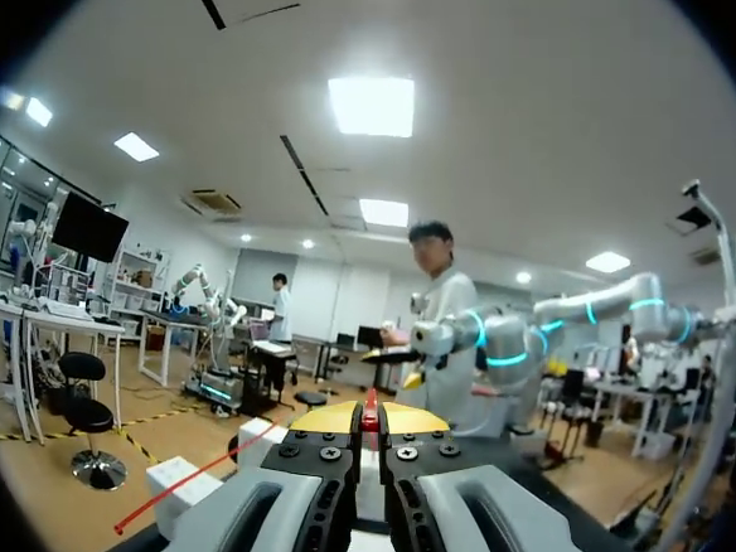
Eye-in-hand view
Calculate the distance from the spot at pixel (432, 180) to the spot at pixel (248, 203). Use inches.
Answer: Approximately 107.3 in.
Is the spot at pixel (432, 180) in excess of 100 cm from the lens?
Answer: Yes.
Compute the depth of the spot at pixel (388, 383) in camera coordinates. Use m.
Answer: Approximately 4.817 m.
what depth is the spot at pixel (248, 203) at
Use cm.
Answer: Approximately 369.9 cm.
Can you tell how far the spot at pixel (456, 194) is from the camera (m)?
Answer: Approximately 2.716 m.
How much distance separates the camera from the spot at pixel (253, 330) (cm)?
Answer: Approximately 238.5 cm.
